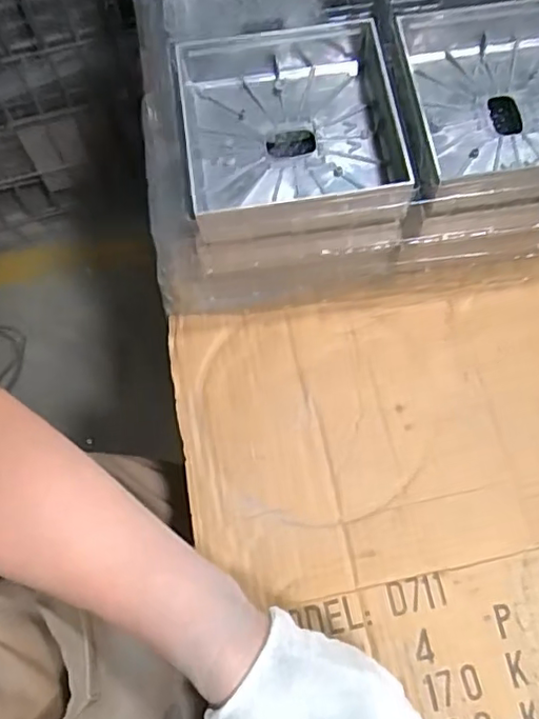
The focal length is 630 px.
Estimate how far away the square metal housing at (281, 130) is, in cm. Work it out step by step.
Endpoints: (186, 154), (400, 123)
Real span ≈ 14.2 cm
Span in pixels = sqrt((400 - 186)^2 + (154 - 123)^2) = 216 px
Distance = focal length * real span / span in pixels = 630 * 14.2 / 216 = 41.4 cm
